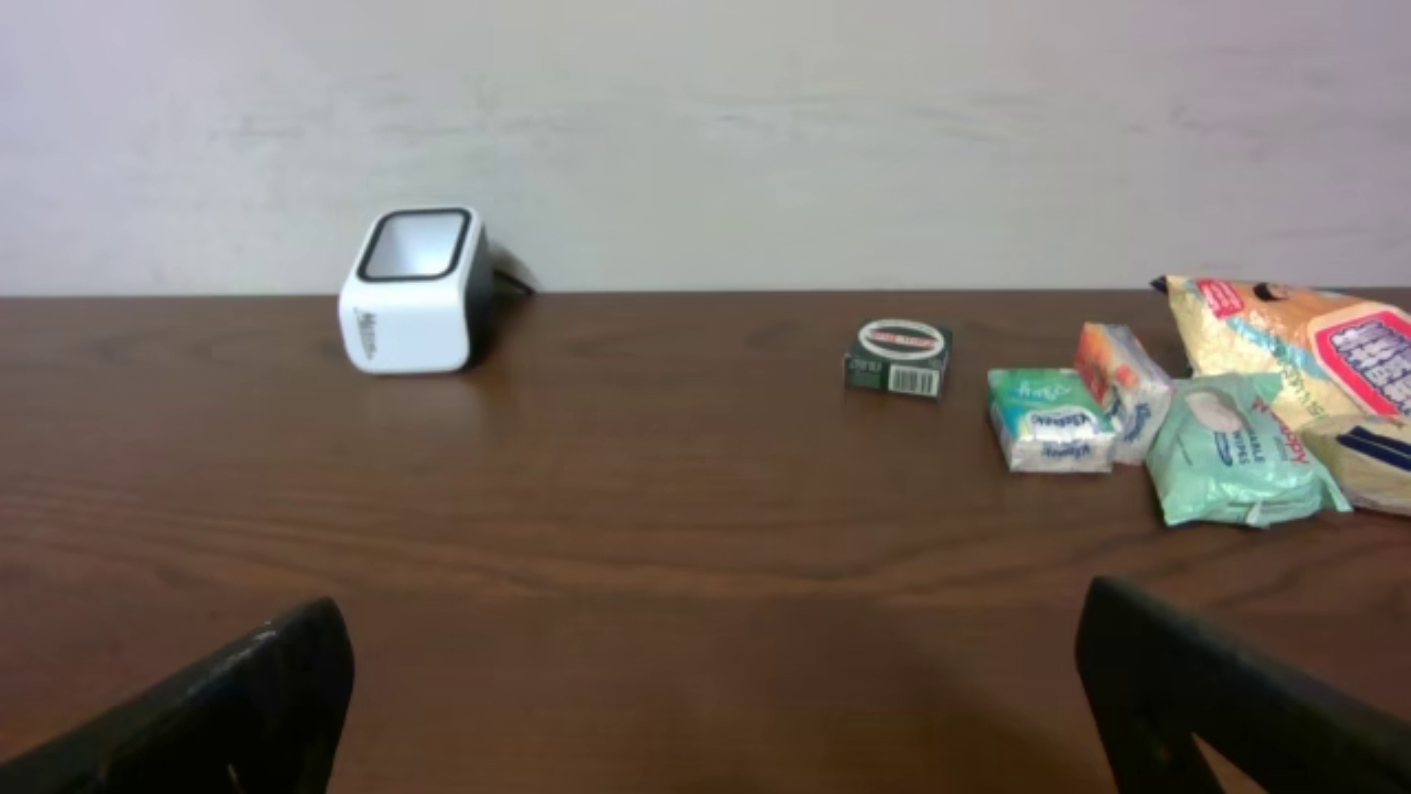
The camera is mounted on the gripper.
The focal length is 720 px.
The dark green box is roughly 6 centimetres across.
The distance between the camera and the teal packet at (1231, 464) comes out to 35 centimetres.
